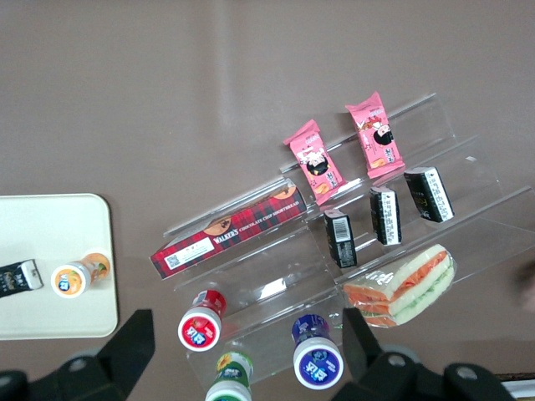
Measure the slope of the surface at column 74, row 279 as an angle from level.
2°

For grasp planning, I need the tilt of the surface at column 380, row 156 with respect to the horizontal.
4°

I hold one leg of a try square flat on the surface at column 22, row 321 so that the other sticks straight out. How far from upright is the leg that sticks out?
0°

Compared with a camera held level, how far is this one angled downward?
84°

